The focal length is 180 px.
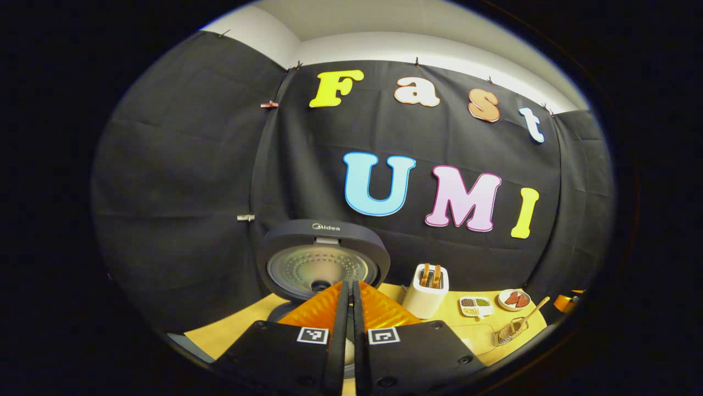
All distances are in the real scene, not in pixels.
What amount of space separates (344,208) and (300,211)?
222 millimetres

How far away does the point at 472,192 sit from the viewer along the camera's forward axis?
2.164 feet

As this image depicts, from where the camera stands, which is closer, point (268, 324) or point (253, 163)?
point (268, 324)

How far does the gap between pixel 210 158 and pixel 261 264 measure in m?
0.67

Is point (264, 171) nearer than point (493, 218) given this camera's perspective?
No

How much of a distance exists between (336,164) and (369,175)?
17.7cm

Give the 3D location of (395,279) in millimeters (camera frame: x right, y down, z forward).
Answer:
(212, 427, 753)

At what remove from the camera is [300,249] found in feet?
0.89

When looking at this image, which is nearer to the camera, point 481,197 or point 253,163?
point 481,197

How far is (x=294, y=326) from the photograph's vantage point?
0.225 feet

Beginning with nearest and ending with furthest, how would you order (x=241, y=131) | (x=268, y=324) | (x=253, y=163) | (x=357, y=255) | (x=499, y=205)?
1. (x=268, y=324)
2. (x=357, y=255)
3. (x=499, y=205)
4. (x=241, y=131)
5. (x=253, y=163)

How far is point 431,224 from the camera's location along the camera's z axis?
0.72 m

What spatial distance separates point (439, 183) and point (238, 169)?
97.7 centimetres

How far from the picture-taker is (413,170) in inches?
28.99

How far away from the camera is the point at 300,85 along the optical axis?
0.87m

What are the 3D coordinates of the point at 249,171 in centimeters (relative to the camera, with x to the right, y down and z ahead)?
(-55.5, -18.4, 83.4)

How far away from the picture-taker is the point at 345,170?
823 mm

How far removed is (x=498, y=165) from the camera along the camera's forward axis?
1.986 feet

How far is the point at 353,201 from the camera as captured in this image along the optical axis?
80.5cm

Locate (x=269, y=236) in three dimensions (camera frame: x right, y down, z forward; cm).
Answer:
(-12.0, 5.9, 23.5)

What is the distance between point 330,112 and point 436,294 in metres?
1.04

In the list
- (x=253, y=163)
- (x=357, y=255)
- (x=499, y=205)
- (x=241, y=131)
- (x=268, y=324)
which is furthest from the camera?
(x=253, y=163)

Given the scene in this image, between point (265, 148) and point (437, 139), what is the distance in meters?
0.91
